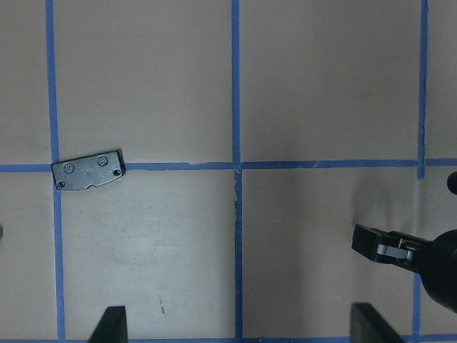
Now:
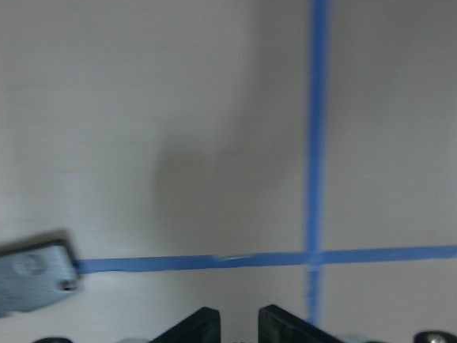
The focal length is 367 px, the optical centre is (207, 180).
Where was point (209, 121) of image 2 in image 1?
[185, 96]
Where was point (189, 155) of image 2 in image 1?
[176, 111]
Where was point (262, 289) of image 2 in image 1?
[213, 182]
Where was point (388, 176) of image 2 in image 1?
[271, 123]
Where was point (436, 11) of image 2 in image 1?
[283, 49]
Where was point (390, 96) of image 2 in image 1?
[267, 85]
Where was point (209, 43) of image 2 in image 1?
[185, 63]
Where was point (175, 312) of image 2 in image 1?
[168, 194]
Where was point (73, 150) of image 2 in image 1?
[125, 109]
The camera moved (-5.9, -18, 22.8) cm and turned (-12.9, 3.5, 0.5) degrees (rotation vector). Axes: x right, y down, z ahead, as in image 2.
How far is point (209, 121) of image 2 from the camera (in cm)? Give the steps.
Match in image 1: (185, 96)
Lens distortion: small
Without the rotation = (185, 96) rotated by (12.9, -3.5, -0.5) degrees = (158, 2)
Shift in y = 2 − 121 = -119 px
Pixels from centre = 2 − 180 = -178 px
Depth = (focal length × move down − pixels from centre × move ahead) ÷ shift = (367 × (-18) − (-178) × 22.8) ÷ (-119) = (-6606 − (-4058.4)) ÷ (-119) = -2547.6 ÷ (-119) = 21.4 cm
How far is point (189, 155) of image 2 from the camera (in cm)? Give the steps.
Match in image 1: (176, 111)
Lens distortion: small
Without the rotation = (176, 111) rotated by (12.9, -3.5, -0.5) degrees = (149, 20)
Shift in y = 20 − 155 = -135 px
Pixels from centre = 20 − 180 = -160 px
Depth = (focal length × move down − pixels from centre × move ahead) ÷ shift = (367 × (-18) − (-160) × 22.8) ÷ (-135) = (-6606 − (-3648)) ÷ (-135) = -2958 ÷ (-135) = 21.9 cm
